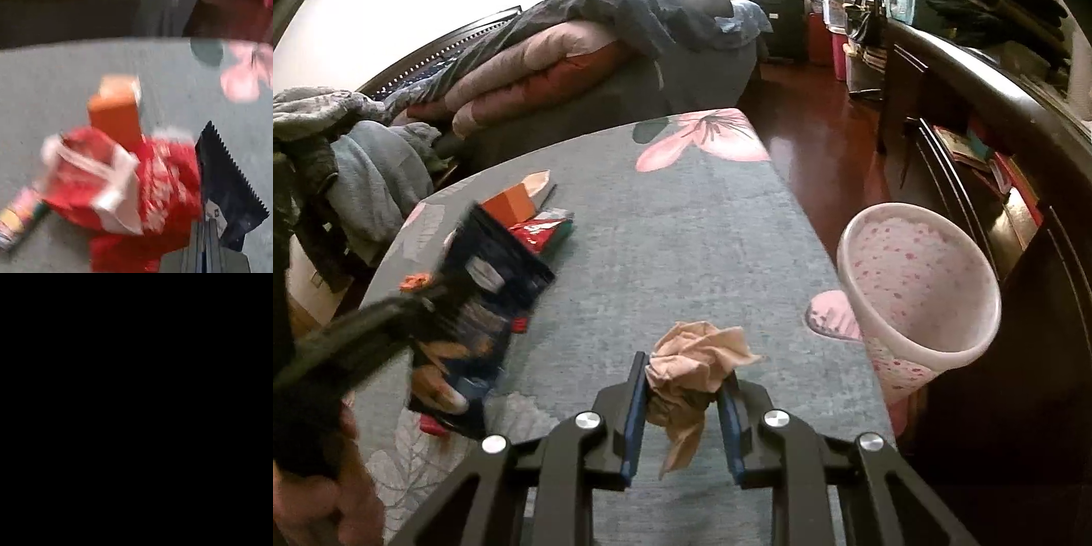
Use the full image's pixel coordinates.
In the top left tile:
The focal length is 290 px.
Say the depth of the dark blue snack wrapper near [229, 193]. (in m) ~0.117 metres
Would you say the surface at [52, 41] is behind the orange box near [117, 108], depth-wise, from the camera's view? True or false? true
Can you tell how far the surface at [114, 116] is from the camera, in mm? ~200 millimetres
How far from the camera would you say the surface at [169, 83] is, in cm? ~29.9 centimetres
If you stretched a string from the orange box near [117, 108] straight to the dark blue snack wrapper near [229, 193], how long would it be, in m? ~0.108 metres
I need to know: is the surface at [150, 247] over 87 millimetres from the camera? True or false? true
